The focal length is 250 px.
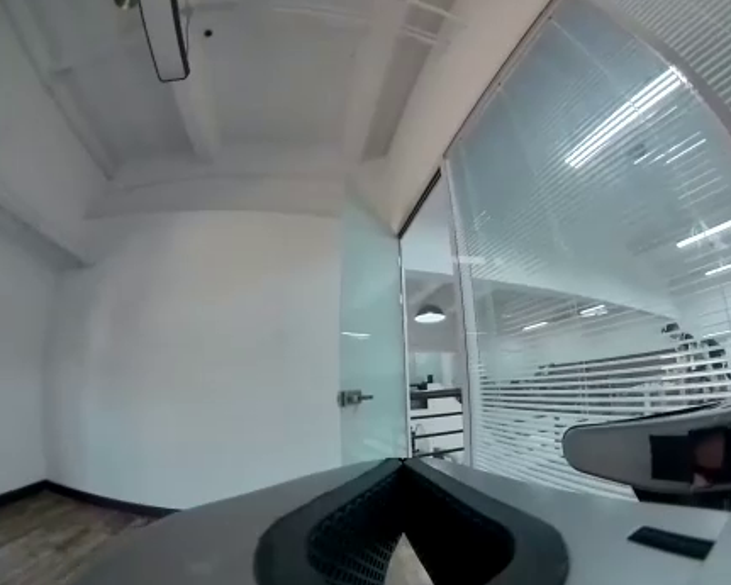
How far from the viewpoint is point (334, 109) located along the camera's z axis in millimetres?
2265

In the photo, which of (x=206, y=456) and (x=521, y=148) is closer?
(x=521, y=148)

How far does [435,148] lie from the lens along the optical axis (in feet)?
5.095

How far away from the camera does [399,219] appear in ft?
7.200

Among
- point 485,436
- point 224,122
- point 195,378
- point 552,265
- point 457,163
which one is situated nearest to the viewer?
point 552,265

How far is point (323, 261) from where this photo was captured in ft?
7.069

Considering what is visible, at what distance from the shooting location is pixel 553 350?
643mm

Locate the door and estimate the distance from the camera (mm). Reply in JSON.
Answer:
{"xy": [370, 341], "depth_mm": 1461}

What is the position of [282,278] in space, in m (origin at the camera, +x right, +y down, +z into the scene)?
(-0.662, -0.116, 2.037)

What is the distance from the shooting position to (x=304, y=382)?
182.4 cm

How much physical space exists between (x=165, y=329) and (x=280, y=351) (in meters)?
0.927

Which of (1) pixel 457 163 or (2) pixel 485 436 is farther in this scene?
(1) pixel 457 163

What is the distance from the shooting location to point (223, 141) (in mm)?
2402

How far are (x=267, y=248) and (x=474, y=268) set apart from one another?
1650 mm

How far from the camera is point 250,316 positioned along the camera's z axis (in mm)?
1893

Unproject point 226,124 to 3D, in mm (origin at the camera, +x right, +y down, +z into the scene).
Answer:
(-1369, -1665, 2223)

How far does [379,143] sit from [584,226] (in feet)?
8.518

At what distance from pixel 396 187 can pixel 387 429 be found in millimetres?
2077
